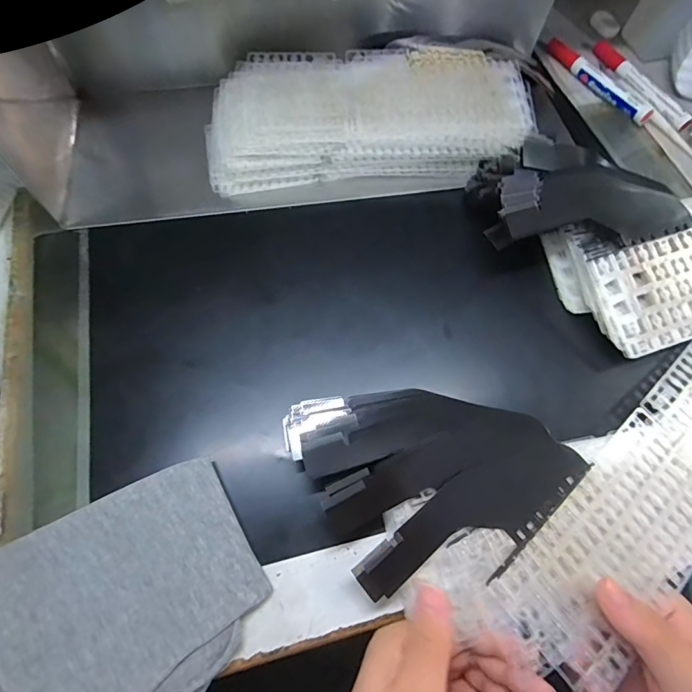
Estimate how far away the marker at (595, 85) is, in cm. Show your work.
Edges: (547, 43), (647, 120)
Real size parallel to the image plane ≈ 13.5 cm
Size in pixels = √((647 - 547)² + (120 - 43)²) = 126 px
Focal length ≈ 430 px
Distance from the camera = focal length · real size / size in pixels = 430 · 13.5 / 126 = 46.1 cm
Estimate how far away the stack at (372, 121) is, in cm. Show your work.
Edges: (205, 129), (532, 108)
Real size parallel to the image plane ≈ 29.3 cm
Size in pixels = √((532 - 205)² + (129 - 108)²) = 328 px
Distance from the camera = focal length · real size / size in pixels = 430 · 29.3 / 328 = 38.4 cm
